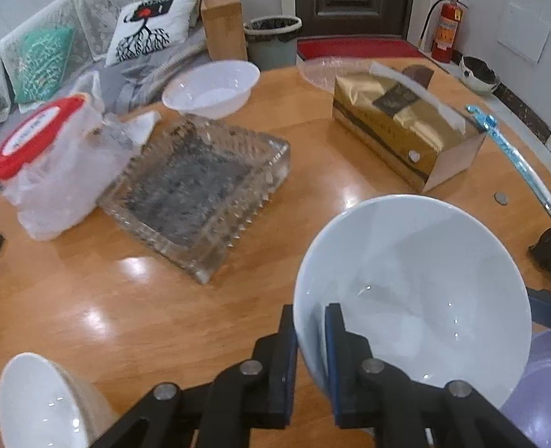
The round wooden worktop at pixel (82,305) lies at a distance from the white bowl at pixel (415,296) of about 299 mm.
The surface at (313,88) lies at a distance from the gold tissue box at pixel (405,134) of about 206 mm.
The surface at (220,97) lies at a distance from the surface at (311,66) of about 160 mm.
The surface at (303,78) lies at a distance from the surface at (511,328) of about 429 mm.
